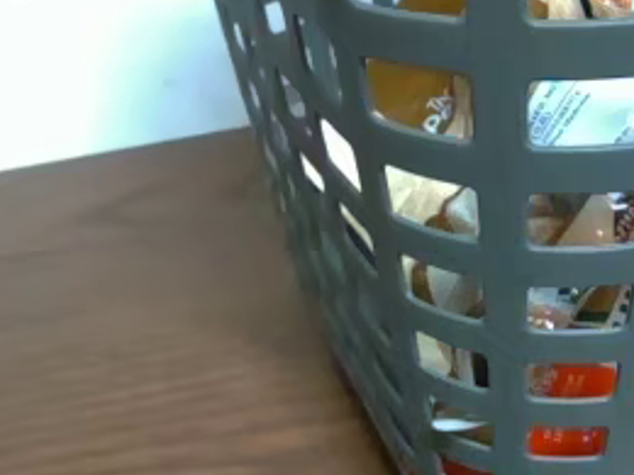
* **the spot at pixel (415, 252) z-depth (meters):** 0.17
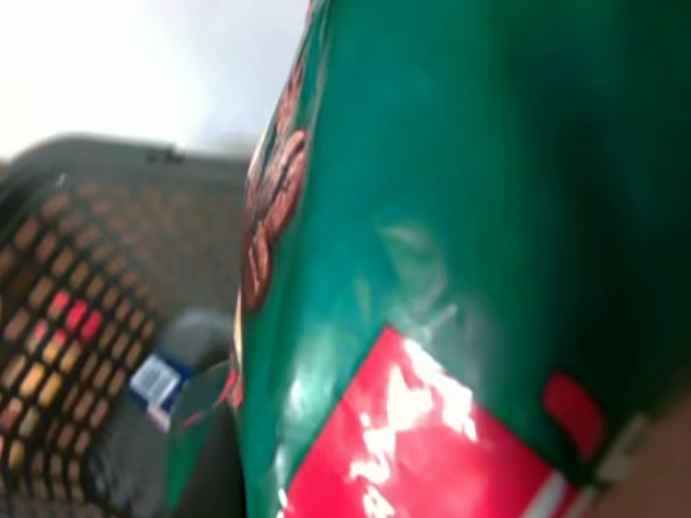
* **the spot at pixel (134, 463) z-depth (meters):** 0.52
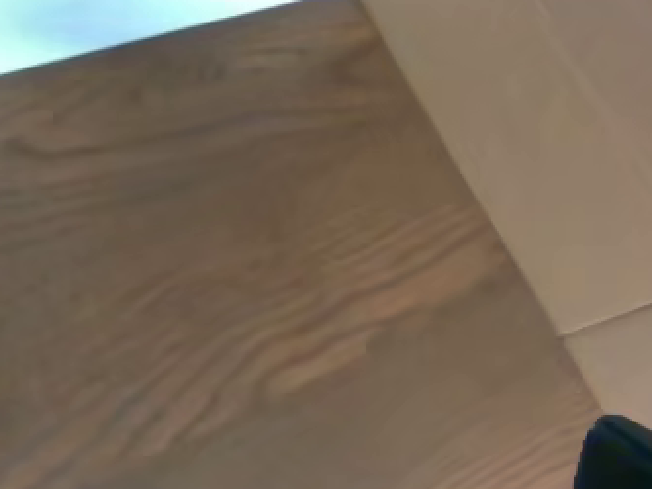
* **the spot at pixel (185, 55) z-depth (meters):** 0.59
